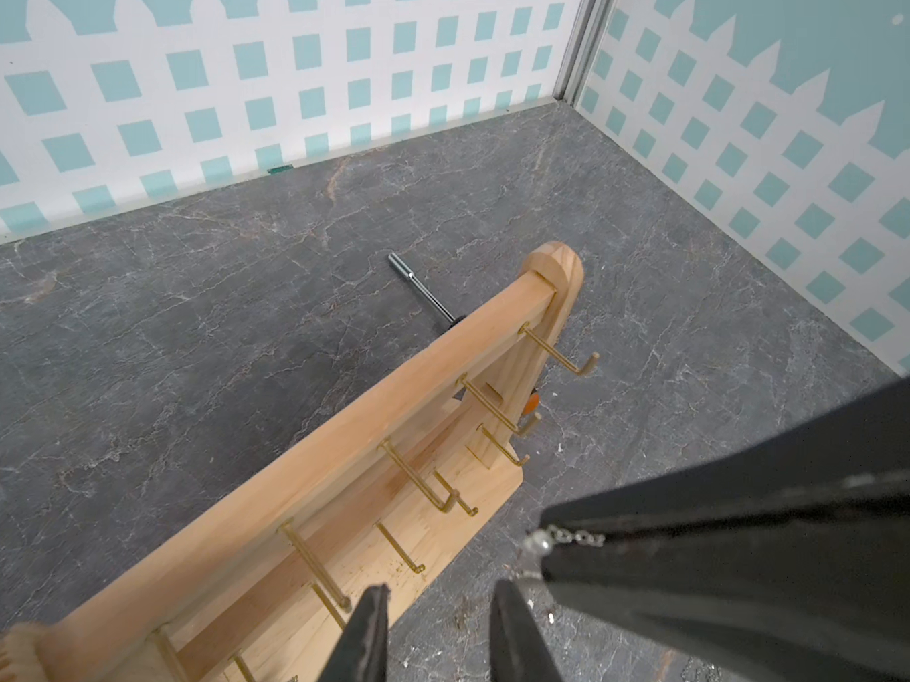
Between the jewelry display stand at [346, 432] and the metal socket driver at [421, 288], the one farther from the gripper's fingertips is the metal socket driver.
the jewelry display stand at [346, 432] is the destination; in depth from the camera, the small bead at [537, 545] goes farther
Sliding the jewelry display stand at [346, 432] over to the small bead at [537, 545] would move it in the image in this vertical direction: down.
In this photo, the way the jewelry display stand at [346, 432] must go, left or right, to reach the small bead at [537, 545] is right.
